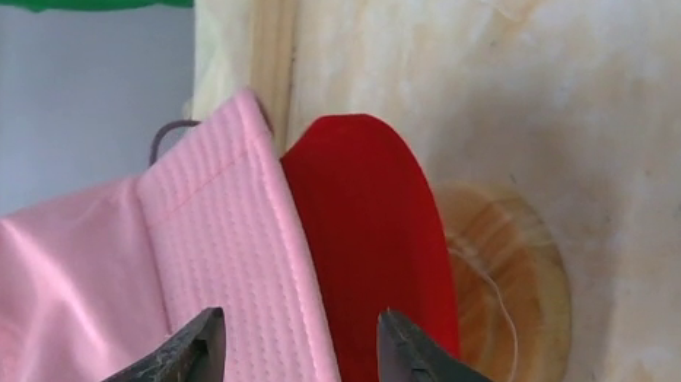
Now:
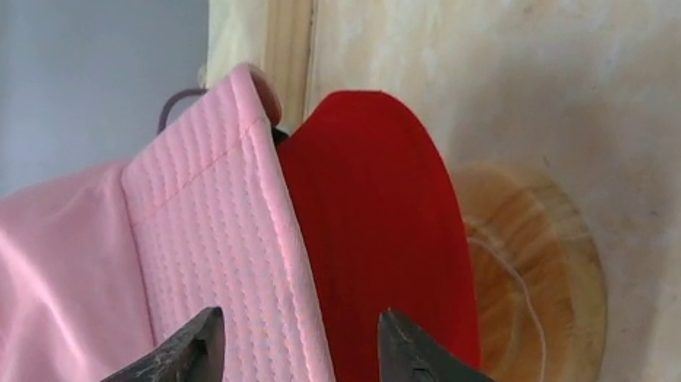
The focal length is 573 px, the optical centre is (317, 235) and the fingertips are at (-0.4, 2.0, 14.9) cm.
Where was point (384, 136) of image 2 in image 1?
[368, 150]
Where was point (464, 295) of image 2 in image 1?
[446, 299]
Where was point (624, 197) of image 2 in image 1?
[582, 207]
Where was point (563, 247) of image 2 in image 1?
[530, 252]
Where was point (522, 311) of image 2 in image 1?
[496, 313]
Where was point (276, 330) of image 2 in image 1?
[281, 313]
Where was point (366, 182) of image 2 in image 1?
[354, 190]
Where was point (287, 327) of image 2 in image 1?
[291, 310]
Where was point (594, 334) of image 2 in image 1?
[561, 331]
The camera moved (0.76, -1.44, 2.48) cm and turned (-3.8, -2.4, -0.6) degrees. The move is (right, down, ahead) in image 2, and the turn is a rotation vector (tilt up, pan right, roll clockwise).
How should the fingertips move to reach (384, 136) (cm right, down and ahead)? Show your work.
In image 1: (368, 150)
Lens distortion: small
Corrected for the turn = (368, 150) rotated by (3.8, 2.4, 0.6) degrees = (394, 111)
Parallax in y = 111 - 136 = -25 px
Pixels from centre = 111 - 235 = -124 px
Depth = (focal length * move down - pixels from centre * move ahead) / parallax = (573 * (-1.44) - (-124) * 2.48) / (-25) = (-825.12 - (-307.52)) / (-25) = -517.6 / (-25) = 20.7 cm
Right of the camera = (x - centre x) * depth / focal length = (384 - 317) * 20.7 / 573 = 2.4 cm
Down from the camera = (y - centre y) * depth / focal length = (136 - 235) * 20.7 / 573 = -3.6 cm
From the fingertips = (right, down, depth) - fingertips = (2.4, -3.6, 20.7) - (-0.4, 2.0, 14.9) = (2.8, -5.6, 5.8) cm
Between the fingers? no
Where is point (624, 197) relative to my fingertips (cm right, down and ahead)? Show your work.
In image 1: (582, 207)
Lens distortion: small
Corrected for the turn = (582, 207) rotated by (3.8, 2.4, 0.6) degrees = (614, 171)
Parallax in y = 171 - 197 = -26 px
Pixels from centre = 171 - 235 = -64 px
Depth = (focal length * move down - pixels from centre * move ahead) / parallax = (573 * (-1.44) - (-64) * 2.48) / (-26) = (-825.12 - (-158.72)) / (-26) = -666.4 / (-26) = 25.6 cm
Right of the camera: about 13.9 cm
Down from the camera: about -1.7 cm
From the fingertips = (right, down, depth) - fingertips = (13.9, -1.7, 25.6) - (-0.4, 2.0, 14.9) = (14.3, -3.7, 10.7) cm
Between the fingers? no
